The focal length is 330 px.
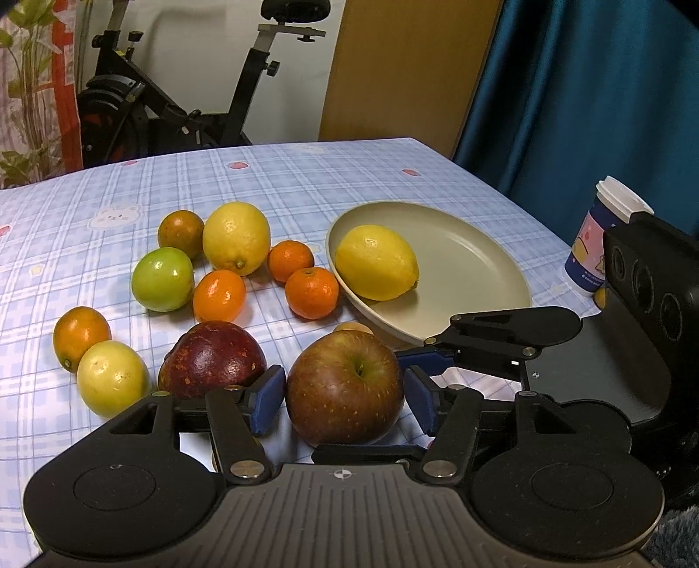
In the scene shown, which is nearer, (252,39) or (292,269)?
(292,269)

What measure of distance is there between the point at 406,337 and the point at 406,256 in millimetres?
59

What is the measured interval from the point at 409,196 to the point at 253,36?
100.6 centimetres

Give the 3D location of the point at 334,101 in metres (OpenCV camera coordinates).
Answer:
(-0.015, -0.393, 0.588)

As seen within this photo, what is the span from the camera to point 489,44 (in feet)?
1.546

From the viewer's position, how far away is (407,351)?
0.181m

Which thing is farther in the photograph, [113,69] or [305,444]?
[113,69]

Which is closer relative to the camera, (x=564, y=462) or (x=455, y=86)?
(x=564, y=462)

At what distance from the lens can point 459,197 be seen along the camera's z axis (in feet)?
1.474

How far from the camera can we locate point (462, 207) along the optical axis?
422 millimetres

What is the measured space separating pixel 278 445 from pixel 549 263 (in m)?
0.387

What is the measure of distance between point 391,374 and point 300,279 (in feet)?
0.342

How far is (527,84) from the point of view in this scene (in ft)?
1.559

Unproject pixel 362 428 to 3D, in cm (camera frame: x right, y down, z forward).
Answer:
(0.8, 5.5, 12.5)

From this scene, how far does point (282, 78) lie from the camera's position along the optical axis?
39.52 inches

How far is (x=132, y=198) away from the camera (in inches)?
12.10

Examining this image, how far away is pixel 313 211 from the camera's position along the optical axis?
1.115 ft

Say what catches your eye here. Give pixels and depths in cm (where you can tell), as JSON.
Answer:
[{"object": "wooden door panel", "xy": [407, 65], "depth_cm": 52.5}, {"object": "exercise bike", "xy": [157, 97], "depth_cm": 78.3}, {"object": "table", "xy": [306, 175], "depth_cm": 40.4}, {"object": "long teal curtain", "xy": [589, 87]}, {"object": "lidded paper cup", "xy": [599, 240]}, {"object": "apple", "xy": [345, 386], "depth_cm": 12.8}]
